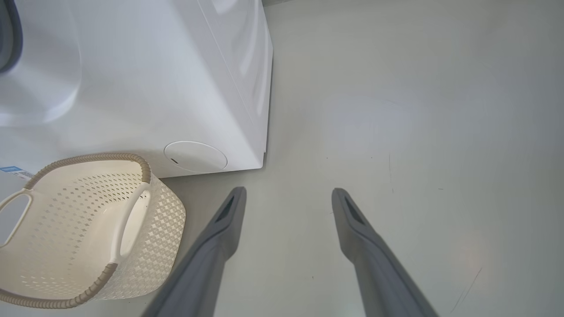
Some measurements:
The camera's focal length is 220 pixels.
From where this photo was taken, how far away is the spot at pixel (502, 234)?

288 mm

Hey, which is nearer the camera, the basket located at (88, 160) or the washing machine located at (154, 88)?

the washing machine

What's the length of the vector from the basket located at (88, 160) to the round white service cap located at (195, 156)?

193 mm

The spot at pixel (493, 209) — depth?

307 mm

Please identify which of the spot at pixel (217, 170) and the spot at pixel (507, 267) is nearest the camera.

the spot at pixel (507, 267)

